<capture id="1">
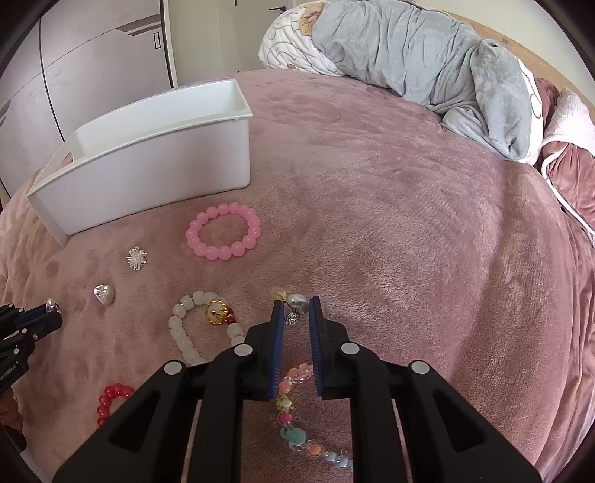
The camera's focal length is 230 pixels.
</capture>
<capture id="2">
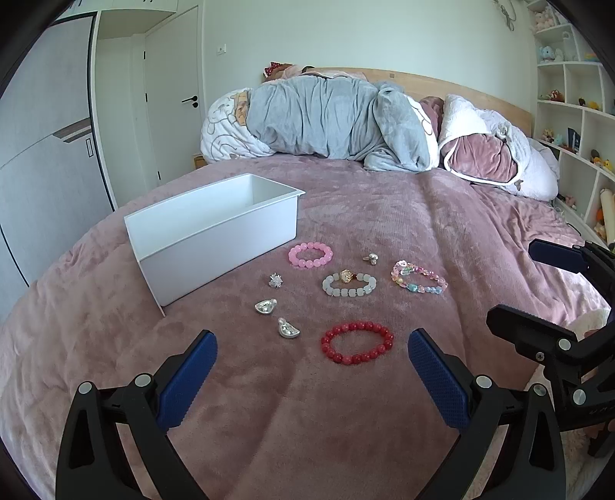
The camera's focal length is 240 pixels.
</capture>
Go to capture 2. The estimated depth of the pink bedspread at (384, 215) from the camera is 48.0 centimetres.
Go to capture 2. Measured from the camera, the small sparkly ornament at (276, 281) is 33.1 centimetres away.
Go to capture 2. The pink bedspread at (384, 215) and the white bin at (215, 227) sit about 34.3 centimetres from each other.
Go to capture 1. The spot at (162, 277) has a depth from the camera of 16.8 centimetres.
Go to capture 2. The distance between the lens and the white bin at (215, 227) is 30.7 centimetres.
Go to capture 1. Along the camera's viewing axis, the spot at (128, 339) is 13.1 centimetres out.
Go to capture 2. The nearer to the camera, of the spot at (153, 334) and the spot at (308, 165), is the spot at (153, 334).
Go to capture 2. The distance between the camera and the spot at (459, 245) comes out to 36.9 centimetres.
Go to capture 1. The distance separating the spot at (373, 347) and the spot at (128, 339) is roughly 17.9 centimetres.
